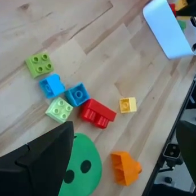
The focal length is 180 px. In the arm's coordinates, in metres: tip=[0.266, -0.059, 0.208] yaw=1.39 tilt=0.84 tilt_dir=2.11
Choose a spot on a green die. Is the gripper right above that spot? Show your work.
Green die: at (79, 168)
Going straight down, the gripper lands at: (24, 126)
Error right in the image ≈ 0.053 m
Error up in the image ≈ -0.054 m
Image right, in the arm's axes = (cos(yaw), sin(yaw)) = (cos(1.39), sin(1.39)) = (0.180, 0.984)
Image up, in the arm's axes = (-sin(yaw), cos(yaw)) = (-0.984, 0.180)
Move = error right · image right + error up · image up = 0.053 · (0.180, 0.984) + (-0.054) · (-0.984, 0.180) = (0.063, 0.042) m
Goal = tip + move = (0.266, -0.059) + (0.063, 0.042) = (0.329, -0.017) m
Length of the move = √(0.063² + 0.042²) = 0.076 m
Lined up (within 0.02 m)? 0.076 ≥ 0.02, so no
